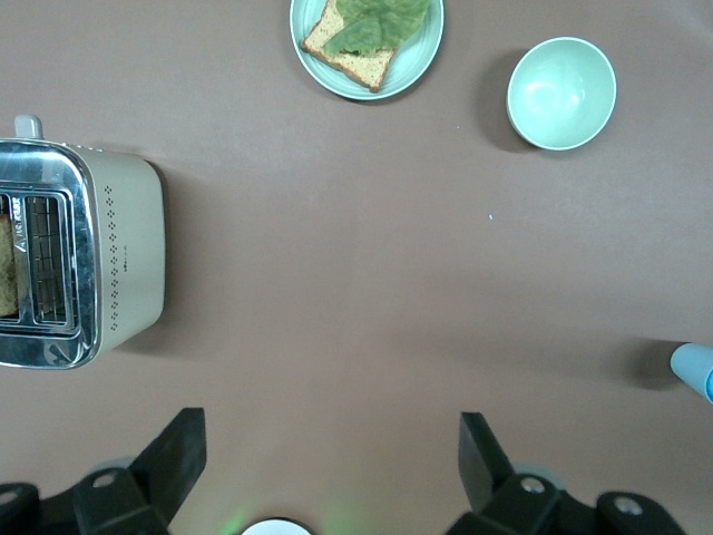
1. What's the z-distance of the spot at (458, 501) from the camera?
approximately 69.5 centimetres
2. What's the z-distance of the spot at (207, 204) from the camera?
approximately 62.3 centimetres
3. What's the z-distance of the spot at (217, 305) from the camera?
approximately 64.9 centimetres
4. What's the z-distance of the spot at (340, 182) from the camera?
approximately 61.4 centimetres
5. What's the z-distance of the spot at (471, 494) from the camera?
approximately 13.4 centimetres
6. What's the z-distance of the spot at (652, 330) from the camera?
approximately 64.1 centimetres
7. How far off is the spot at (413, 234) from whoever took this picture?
approximately 62.4 centimetres
